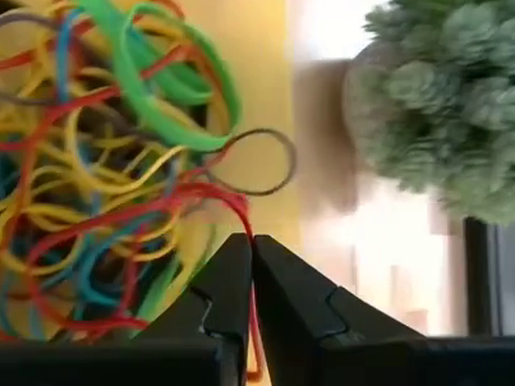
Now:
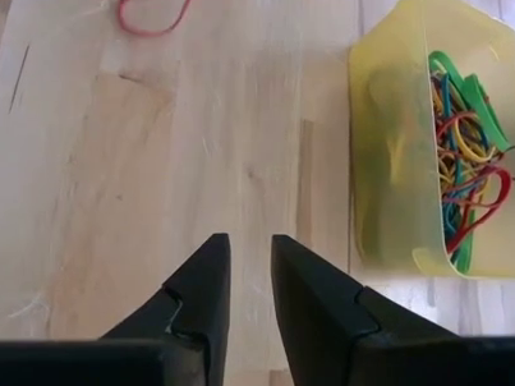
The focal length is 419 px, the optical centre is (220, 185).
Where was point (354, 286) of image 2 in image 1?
on the gripper
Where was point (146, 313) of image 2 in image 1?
on the gripper
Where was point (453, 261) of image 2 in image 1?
hidden
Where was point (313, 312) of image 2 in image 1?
on the gripper
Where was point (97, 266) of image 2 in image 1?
out of view
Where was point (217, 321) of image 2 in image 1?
on the gripper
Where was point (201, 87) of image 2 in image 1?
out of view
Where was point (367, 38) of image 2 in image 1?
out of view
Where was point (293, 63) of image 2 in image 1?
out of view
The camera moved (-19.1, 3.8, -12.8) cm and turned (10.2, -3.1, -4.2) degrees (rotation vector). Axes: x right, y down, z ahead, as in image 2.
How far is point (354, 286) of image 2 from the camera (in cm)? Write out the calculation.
Same point in image 1: it moves with the camera, so can't triangulate
Estimated depth ≈ 7.7 cm
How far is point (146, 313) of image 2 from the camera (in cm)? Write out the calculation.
Same point in image 1: it moves with the camera, so can't triangulate
Estimated depth ≈ 6.4 cm
